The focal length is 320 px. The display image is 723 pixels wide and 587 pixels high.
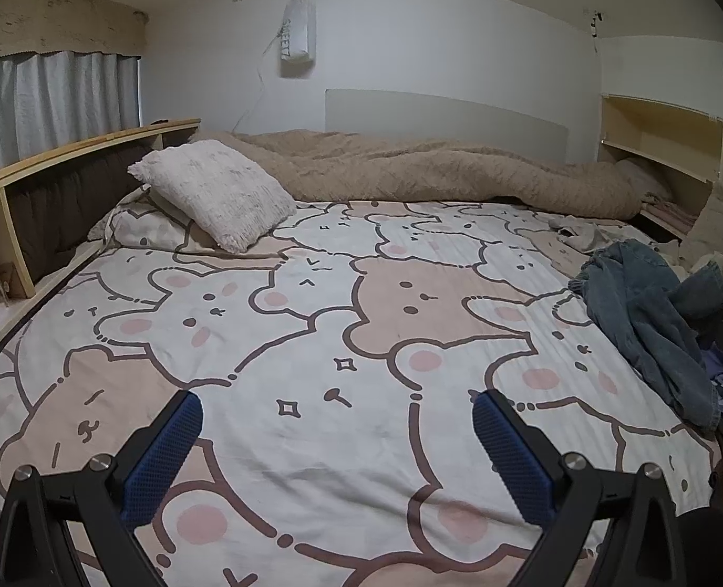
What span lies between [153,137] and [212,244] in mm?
585

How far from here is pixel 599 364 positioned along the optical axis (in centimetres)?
40.3

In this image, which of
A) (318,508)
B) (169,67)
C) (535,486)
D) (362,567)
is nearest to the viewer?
(535,486)

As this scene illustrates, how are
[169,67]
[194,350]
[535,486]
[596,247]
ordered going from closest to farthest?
[535,486]
[194,350]
[596,247]
[169,67]

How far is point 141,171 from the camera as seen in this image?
2.008ft

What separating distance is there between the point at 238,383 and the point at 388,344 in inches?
8.28

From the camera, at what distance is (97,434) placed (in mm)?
246

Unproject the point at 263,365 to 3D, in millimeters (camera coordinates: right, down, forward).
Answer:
(-127, 95, 401)

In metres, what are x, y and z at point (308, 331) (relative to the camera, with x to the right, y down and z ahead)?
(-0.079, 0.056, 0.474)

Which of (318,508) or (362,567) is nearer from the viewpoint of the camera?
(362,567)

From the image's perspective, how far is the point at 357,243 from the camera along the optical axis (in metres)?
0.76

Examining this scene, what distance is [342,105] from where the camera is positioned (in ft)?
3.79

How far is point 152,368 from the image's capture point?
36.3 centimetres

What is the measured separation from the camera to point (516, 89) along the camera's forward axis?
3.662ft

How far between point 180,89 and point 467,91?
1251 millimetres

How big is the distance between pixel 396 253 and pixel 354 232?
0.506 feet

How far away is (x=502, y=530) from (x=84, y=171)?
3.425 feet

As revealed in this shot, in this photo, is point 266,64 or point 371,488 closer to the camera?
point 371,488

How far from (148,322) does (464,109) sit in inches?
53.75

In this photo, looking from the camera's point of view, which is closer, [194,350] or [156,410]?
[156,410]

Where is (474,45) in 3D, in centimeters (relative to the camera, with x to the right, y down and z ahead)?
(51.3, -106.2, 101.8)

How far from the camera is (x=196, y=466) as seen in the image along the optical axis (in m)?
0.25

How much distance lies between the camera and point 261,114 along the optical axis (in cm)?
115.6
